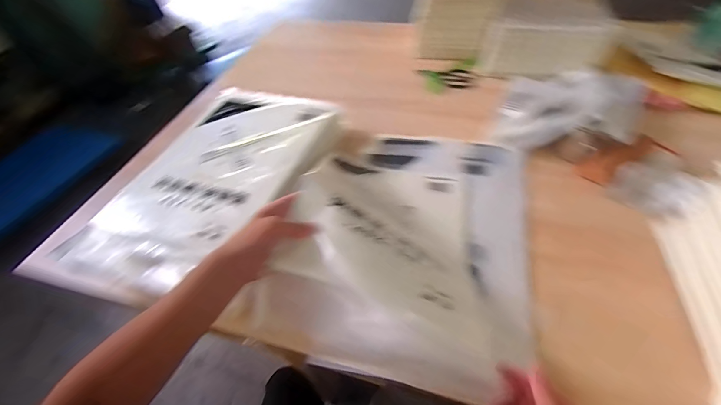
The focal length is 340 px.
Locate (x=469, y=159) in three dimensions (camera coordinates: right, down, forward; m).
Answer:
(0.235, -0.092, 0.731)

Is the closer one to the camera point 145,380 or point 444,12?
point 145,380

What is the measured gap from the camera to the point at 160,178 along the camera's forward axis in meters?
0.645

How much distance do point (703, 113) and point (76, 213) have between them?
1445mm

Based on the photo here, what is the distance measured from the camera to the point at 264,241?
0.420m

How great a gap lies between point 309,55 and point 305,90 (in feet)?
0.357

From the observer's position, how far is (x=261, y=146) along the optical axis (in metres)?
0.680

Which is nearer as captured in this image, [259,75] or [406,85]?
[406,85]

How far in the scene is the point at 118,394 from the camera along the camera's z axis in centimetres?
36.1

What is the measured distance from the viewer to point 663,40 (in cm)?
89.4

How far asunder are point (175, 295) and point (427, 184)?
1.596 feet

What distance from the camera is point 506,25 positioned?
93.2 cm

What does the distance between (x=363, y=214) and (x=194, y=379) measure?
118.1 centimetres

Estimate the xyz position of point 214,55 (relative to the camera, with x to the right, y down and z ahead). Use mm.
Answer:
(-1011, -1020, 2357)

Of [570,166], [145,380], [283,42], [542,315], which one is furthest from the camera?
[283,42]

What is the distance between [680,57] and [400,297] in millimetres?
1040

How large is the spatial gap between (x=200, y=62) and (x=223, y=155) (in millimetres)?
1937

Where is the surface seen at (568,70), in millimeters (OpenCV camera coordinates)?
(531, -338, 868)

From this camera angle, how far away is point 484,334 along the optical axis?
1.417ft

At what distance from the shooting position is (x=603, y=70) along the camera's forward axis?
839 mm

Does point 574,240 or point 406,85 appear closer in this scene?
point 574,240

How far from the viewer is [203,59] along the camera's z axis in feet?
7.314

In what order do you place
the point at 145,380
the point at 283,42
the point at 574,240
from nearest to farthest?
the point at 145,380 → the point at 574,240 → the point at 283,42
